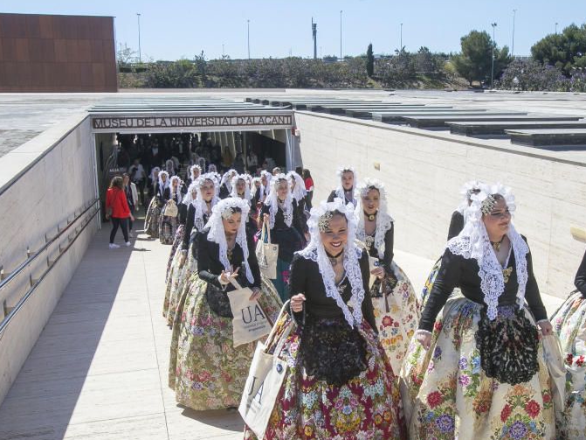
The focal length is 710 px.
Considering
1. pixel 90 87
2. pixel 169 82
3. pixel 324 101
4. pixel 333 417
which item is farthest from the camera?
pixel 169 82

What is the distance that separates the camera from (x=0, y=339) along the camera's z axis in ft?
20.0

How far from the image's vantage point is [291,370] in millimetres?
4121

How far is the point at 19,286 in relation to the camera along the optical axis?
7.17 m

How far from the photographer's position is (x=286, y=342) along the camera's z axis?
4.23 meters

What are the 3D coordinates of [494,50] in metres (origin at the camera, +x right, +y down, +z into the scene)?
(18.81, -15.82, 65.20)

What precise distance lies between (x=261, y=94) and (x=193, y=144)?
10.9 m

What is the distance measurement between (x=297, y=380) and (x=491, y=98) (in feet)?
94.8

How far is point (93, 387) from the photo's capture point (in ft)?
21.0

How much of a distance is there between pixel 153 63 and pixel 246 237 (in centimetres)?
7046

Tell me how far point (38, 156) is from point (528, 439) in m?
7.43

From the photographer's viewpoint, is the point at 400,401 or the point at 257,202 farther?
the point at 257,202

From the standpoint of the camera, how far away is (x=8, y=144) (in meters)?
11.3

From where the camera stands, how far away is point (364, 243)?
641 centimetres

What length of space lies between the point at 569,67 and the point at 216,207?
60544 millimetres

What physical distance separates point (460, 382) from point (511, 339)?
1.27ft

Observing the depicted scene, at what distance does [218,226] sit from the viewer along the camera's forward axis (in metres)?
5.68

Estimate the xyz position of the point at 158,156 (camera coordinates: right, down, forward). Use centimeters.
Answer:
(-507, -241, 2743)

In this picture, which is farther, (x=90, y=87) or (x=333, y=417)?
(x=90, y=87)

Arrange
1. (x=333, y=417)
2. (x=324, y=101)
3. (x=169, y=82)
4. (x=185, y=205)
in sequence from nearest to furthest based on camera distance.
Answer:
(x=333, y=417) → (x=185, y=205) → (x=324, y=101) → (x=169, y=82)

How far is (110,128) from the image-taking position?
1802cm

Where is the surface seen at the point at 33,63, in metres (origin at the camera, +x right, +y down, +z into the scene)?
(-15.28, -9.23, 43.55)

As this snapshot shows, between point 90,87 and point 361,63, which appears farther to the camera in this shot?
point 361,63
